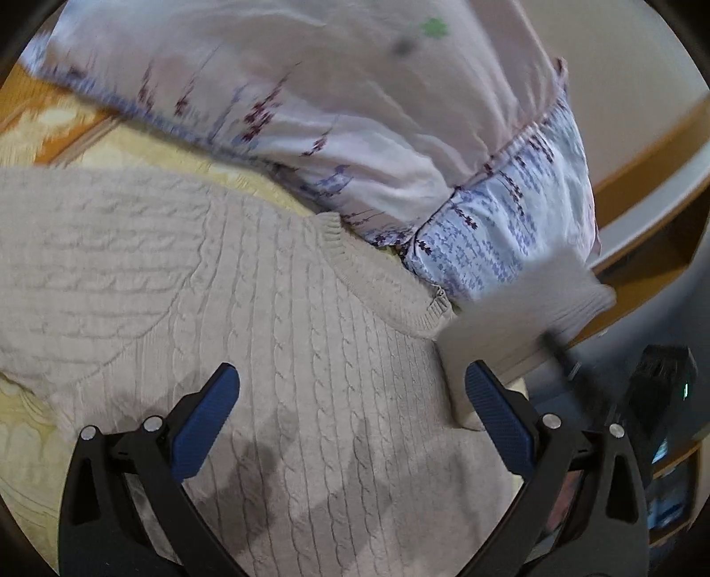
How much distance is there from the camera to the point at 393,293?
29.0cm

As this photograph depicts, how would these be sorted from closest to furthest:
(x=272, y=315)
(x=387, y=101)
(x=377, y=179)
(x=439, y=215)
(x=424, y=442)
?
(x=272, y=315)
(x=387, y=101)
(x=424, y=442)
(x=377, y=179)
(x=439, y=215)

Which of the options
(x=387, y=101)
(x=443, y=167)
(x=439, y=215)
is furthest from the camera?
(x=439, y=215)

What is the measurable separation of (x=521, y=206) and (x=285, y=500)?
400mm

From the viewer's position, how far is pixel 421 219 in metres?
0.306

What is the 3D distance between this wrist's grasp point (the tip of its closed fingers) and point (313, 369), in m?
0.048

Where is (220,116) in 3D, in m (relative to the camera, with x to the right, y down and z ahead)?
(-0.101, -0.132, 0.158)

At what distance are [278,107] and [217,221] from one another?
3.93 inches

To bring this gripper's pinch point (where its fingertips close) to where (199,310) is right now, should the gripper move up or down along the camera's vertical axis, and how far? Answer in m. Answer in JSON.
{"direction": "up", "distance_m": 0.025}

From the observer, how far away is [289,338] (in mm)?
167

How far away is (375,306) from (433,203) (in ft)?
0.465

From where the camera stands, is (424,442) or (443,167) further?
(443,167)

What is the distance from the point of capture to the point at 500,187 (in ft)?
0.984

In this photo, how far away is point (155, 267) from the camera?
11.6 cm

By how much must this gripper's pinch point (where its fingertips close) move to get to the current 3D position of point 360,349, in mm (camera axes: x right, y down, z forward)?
(6, 11, 80)

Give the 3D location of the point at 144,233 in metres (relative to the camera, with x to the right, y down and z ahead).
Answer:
(-0.116, -0.032, 0.117)

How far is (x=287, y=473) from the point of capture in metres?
0.119

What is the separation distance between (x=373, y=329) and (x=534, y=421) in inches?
6.95

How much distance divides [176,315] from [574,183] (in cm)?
51.9

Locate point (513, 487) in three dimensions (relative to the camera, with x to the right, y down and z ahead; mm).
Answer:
(264, 324, 304)

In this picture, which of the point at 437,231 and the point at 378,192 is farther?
the point at 437,231

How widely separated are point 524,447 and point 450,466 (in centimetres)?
21.1

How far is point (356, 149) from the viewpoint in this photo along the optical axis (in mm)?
214

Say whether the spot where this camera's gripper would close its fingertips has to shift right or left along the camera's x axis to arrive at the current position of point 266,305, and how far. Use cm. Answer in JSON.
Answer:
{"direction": "left", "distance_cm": 5.4}

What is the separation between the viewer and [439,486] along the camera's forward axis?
0.633 feet

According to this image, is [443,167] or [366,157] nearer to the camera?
[366,157]

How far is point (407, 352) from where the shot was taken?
0.845ft
